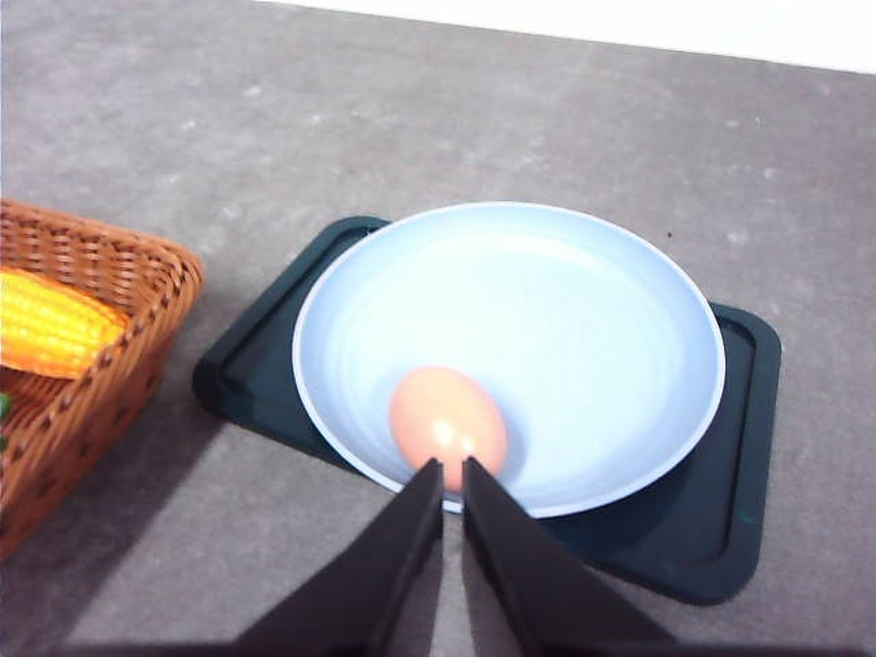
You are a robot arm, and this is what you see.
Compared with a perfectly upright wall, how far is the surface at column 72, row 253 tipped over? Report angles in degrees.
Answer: 23 degrees.
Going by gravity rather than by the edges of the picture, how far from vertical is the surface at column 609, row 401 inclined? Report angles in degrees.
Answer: 83 degrees.
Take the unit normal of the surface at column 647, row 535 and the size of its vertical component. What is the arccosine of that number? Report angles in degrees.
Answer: 2 degrees.
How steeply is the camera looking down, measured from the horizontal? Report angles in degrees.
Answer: 46 degrees.
